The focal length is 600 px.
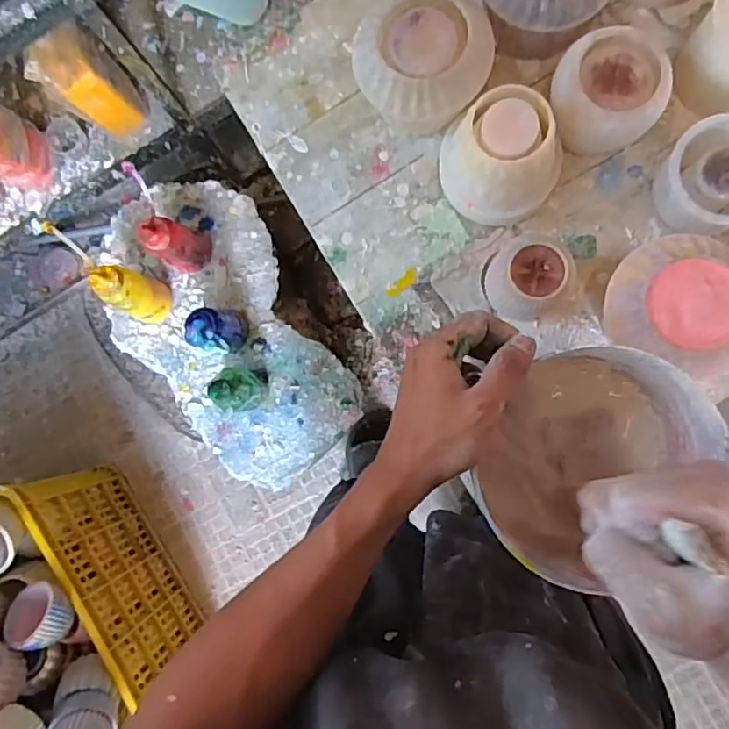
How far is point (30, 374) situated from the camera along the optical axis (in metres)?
1.448

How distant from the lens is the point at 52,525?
1.089 metres

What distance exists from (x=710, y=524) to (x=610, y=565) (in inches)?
1.82

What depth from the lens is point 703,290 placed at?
1.616ft

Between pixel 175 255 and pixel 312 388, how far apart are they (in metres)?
0.309

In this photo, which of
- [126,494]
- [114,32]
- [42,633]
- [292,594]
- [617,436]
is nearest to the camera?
[292,594]

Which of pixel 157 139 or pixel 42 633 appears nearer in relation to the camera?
pixel 42 633

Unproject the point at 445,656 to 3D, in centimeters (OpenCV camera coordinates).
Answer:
(5.2, 18.7, 38.1)

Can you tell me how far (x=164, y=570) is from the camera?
1.350m

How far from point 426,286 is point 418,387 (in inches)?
10.83

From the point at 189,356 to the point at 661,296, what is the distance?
76.8 centimetres

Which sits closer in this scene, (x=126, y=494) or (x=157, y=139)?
(x=157, y=139)

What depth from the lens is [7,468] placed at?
4.916ft

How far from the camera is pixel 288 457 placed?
40.15 inches

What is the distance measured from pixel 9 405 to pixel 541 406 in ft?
4.586

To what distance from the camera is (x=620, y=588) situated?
0.269m

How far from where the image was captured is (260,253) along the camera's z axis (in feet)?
3.380

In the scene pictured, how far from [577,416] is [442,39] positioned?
354 mm

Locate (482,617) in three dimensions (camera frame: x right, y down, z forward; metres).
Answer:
(0.082, 0.176, 0.415)

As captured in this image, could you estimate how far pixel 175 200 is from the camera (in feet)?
3.384

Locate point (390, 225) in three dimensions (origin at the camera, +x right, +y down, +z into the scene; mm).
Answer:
(28, -150, 641)

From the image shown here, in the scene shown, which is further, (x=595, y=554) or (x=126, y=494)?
(x=126, y=494)

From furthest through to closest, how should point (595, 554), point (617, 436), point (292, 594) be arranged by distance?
point (617, 436) > point (292, 594) > point (595, 554)
